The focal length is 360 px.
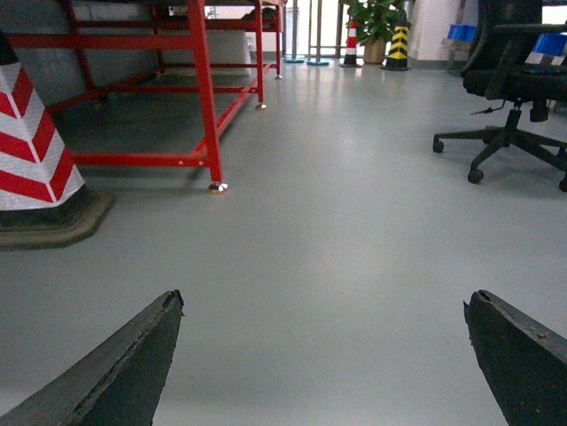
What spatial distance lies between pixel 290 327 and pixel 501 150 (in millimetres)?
1695

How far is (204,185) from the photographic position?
1.50 metres

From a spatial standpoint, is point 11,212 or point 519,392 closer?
point 519,392

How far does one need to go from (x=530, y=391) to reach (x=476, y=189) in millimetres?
1599

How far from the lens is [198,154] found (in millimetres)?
1423

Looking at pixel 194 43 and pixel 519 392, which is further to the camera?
pixel 194 43

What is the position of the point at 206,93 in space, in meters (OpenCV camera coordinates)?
(-0.289, -0.445, 1.236)

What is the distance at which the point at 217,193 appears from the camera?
1433 mm

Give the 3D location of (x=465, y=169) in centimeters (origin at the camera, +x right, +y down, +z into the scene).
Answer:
(83.8, -24.6, 167.9)

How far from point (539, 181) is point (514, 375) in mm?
1836

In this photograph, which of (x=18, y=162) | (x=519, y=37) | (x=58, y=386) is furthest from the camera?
(x=519, y=37)

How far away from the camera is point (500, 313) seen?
0.08m

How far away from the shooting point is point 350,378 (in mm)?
728

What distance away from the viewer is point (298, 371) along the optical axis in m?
0.74

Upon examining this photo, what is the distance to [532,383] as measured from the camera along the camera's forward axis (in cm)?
7.5

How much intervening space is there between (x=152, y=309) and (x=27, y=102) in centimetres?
127.4

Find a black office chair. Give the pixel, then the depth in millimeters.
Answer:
(514, 80), 1362 millimeters

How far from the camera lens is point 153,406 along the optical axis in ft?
0.29
